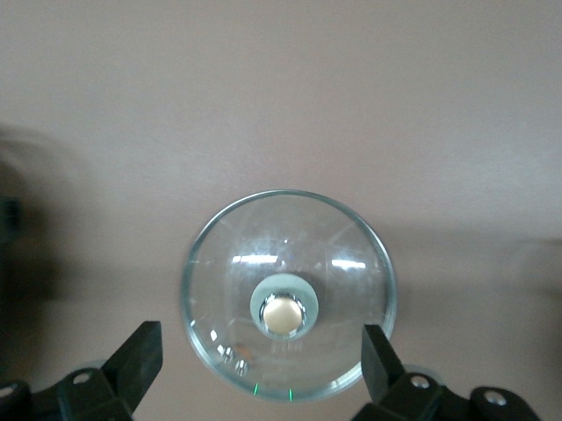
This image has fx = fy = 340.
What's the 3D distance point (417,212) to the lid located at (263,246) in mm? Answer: ~174 millimetres
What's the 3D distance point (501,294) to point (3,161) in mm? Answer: ~588 millimetres
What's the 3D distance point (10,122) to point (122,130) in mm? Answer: ~135 millimetres
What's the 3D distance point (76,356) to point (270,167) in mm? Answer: ~323 millimetres
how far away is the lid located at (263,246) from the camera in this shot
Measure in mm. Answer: It's about 383 millimetres away.
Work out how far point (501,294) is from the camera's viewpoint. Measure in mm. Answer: The depth is 372 millimetres.
